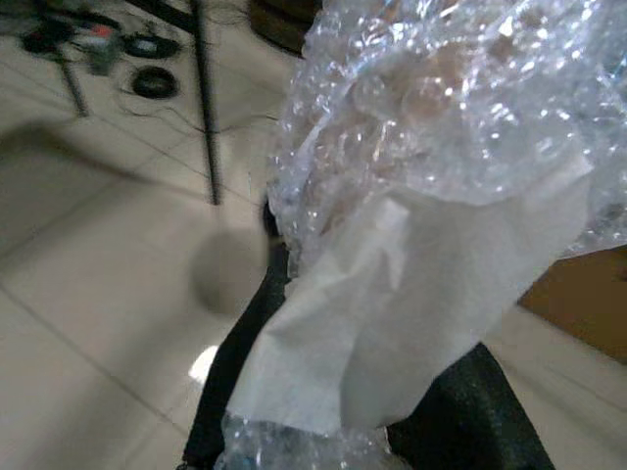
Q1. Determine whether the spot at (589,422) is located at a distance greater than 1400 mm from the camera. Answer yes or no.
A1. no

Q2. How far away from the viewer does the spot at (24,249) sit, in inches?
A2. 36.3

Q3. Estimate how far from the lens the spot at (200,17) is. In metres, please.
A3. 0.707

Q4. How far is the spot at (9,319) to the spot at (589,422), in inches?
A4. 48.1

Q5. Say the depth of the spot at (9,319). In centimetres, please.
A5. 82.5

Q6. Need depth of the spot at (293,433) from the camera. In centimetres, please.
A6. 6.1

